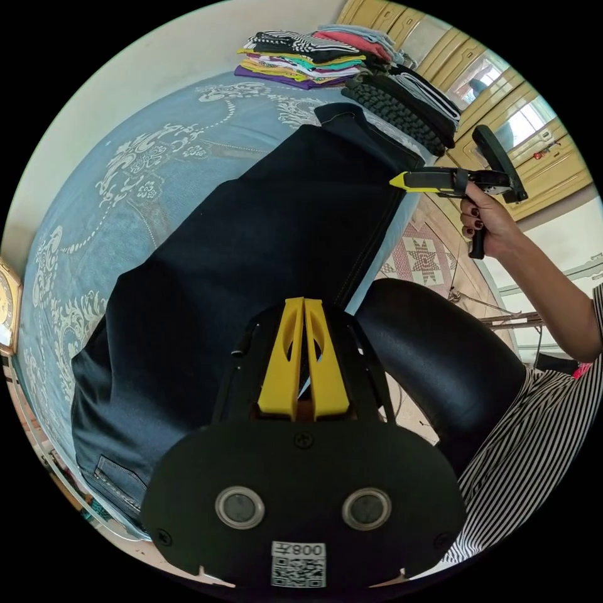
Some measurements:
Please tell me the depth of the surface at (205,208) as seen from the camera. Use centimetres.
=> 25
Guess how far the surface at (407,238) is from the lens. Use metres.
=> 1.19
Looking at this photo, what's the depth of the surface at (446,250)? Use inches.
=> 52
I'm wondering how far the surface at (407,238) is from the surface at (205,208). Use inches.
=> 55
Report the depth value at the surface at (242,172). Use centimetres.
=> 29
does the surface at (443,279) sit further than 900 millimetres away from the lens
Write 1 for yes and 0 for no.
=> 1
